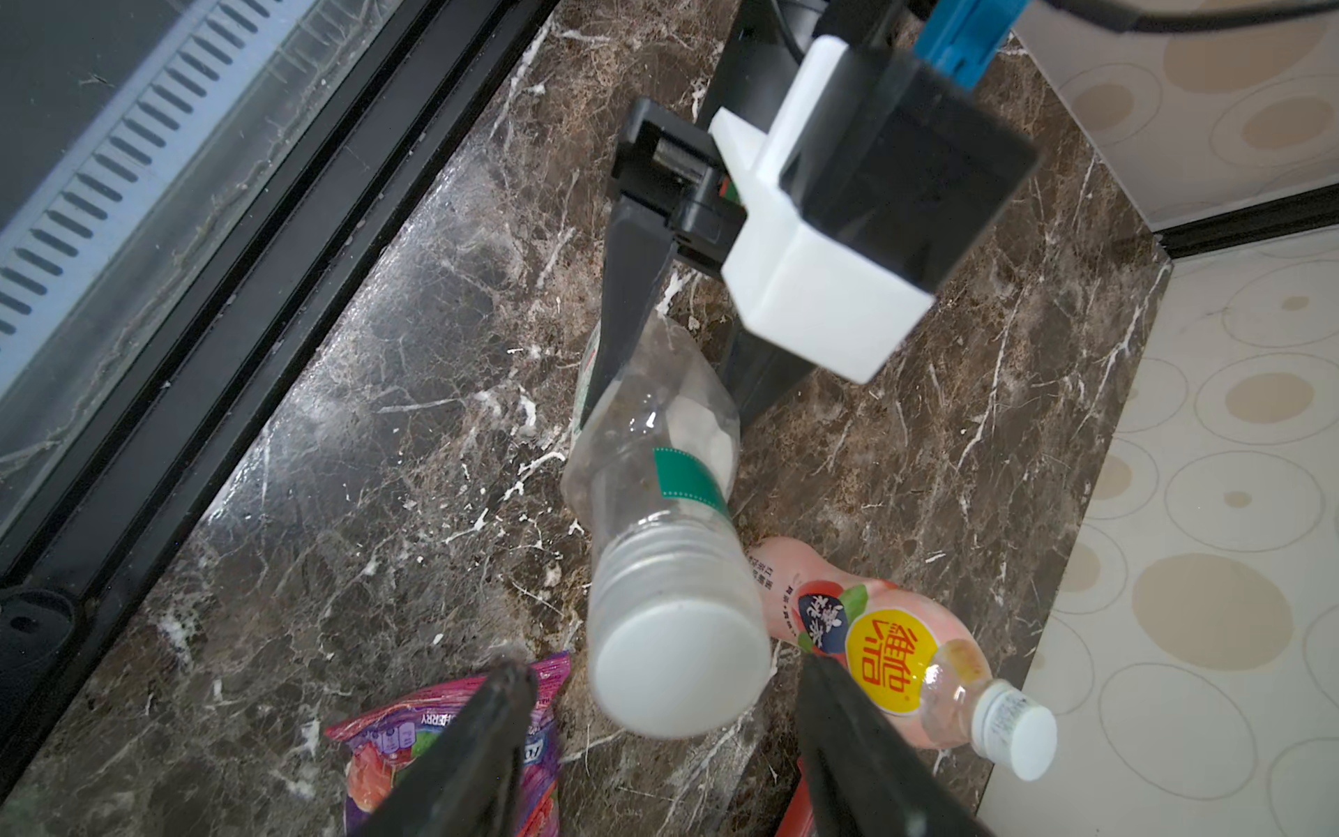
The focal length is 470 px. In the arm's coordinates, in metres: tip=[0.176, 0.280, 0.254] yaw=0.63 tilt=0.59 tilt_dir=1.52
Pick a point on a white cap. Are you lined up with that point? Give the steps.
White cap: pixel (681, 673)
Spot straight below the gripper: (668, 680)
Gap right in the image ~ 0.003 m
Gap up in the image ~ 0.000 m
Image right, in the arm's axes = (cos(yaw), sin(yaw)) = (cos(0.63), sin(0.63)) = (0.808, 0.589)
Image up, in the arm's axes = (-sin(yaw), cos(yaw)) = (-0.589, 0.808)
Move = gap right * image right + gap up * image up = 0.003 * (0.808, 0.589) + 0.000 * (-0.589, 0.808) = (0.002, 0.002) m
New position = tip + move = (0.176, 0.280) + (0.002, 0.002) = (0.178, 0.282) m
Distance to move = sqrt(0.002**2 + 0.002**2) = 0.003 m
Lined up (within 0.02 m)? 0.003 < 0.02, so yes
